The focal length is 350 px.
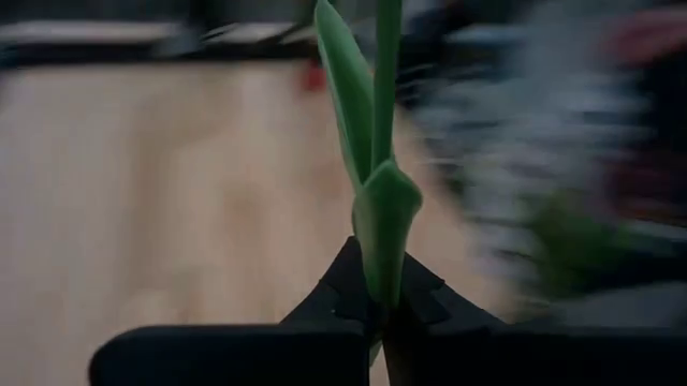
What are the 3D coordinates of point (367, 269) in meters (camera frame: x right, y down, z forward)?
(0.005, 0.017, 0.081)

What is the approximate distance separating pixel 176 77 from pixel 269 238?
0.440 metres

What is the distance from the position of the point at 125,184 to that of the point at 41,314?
0.645 ft

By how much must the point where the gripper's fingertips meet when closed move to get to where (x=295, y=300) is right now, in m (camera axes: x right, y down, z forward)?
(-0.071, 0.109, 0.315)

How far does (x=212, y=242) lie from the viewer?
461 mm

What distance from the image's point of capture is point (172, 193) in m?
0.507

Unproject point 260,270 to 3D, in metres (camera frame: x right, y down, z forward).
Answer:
(-0.110, 0.095, 0.444)

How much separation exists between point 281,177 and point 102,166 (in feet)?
0.883

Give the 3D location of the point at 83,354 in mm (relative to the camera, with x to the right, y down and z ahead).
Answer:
(-272, 164, 355)

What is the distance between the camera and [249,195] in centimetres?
52.3

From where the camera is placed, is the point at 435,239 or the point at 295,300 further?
the point at 435,239

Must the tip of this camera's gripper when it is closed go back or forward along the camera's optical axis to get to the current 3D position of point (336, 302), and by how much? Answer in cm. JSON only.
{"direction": "back", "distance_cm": 4.4}

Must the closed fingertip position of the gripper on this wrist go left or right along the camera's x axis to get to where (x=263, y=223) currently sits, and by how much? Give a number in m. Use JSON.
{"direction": "left", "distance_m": 0.127}

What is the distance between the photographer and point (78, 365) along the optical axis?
1.143ft

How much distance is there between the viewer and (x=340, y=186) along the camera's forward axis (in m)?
0.561

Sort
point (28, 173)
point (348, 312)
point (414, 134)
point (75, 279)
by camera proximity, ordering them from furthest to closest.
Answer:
point (414, 134)
point (28, 173)
point (75, 279)
point (348, 312)

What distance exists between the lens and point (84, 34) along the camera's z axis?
0.744 metres

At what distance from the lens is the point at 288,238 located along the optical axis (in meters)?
0.482

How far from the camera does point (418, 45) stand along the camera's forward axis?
905 millimetres

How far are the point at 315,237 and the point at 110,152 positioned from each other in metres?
0.357

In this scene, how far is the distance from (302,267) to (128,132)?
38.8 cm

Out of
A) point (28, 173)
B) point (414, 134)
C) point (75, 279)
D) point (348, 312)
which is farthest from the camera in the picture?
point (414, 134)

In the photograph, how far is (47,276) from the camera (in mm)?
404

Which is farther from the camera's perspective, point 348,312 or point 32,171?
point 32,171

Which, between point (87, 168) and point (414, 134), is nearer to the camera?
point (87, 168)

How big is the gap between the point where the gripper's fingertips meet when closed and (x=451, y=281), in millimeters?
396

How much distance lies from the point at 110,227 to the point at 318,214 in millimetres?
279
